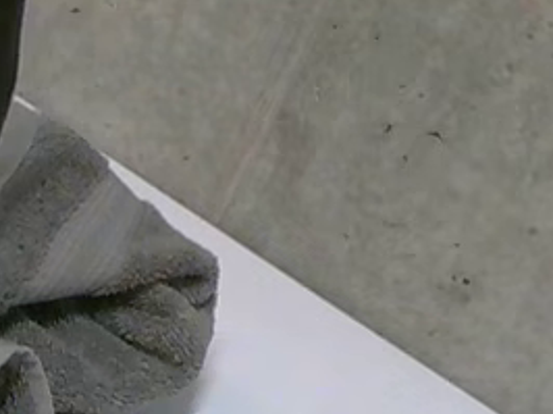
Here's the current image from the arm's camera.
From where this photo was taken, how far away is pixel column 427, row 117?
63.2 cm

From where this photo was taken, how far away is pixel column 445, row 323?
65.6 cm

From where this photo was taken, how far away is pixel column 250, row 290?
65.9 cm

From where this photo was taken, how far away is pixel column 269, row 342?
60.4 cm

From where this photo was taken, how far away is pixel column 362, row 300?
68.3 cm

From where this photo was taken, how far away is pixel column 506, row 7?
59.1 cm

